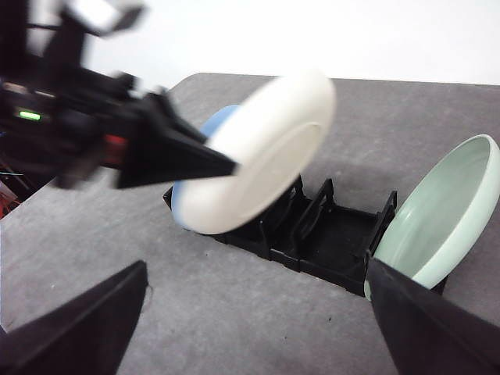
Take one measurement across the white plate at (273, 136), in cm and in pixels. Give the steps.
Actual size ≈ 18.6 cm
Edges: (186, 227), (327, 78)
Apparent size = √((327 - 186)² + (227 - 78)²) = 205 px
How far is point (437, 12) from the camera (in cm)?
61.3
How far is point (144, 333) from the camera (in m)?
0.473
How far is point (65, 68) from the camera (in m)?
0.231
